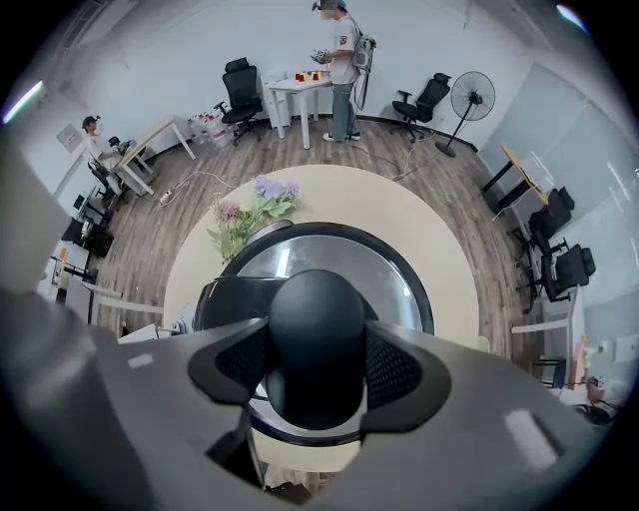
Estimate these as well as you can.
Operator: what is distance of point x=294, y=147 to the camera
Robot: Approx. 1.811 m
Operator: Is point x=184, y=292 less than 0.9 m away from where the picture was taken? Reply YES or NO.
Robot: YES
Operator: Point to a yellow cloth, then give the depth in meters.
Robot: Not in the image
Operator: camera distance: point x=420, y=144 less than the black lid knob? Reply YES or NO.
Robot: NO
